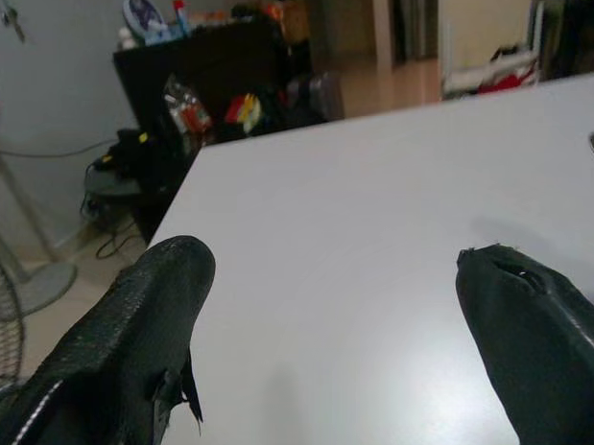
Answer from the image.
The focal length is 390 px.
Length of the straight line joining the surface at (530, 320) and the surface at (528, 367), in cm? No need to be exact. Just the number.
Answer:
1
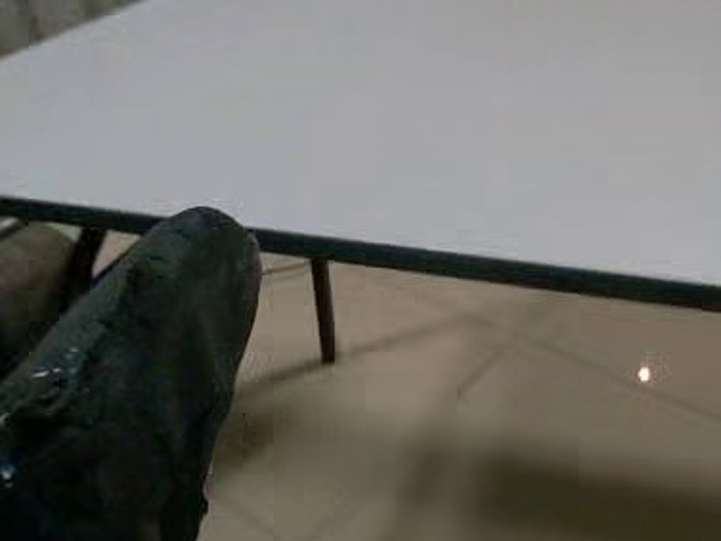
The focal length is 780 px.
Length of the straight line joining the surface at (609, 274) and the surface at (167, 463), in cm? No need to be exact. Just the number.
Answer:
28
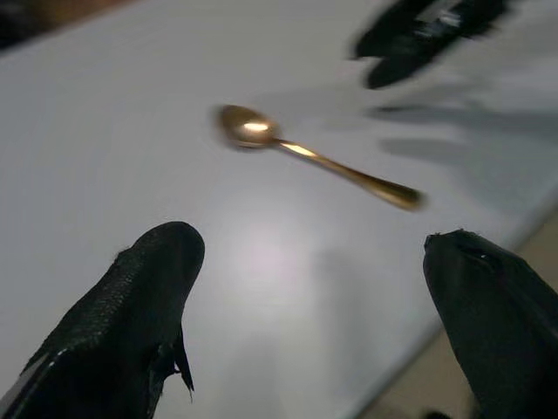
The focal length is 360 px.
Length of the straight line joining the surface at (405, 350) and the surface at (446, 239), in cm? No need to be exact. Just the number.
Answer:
12
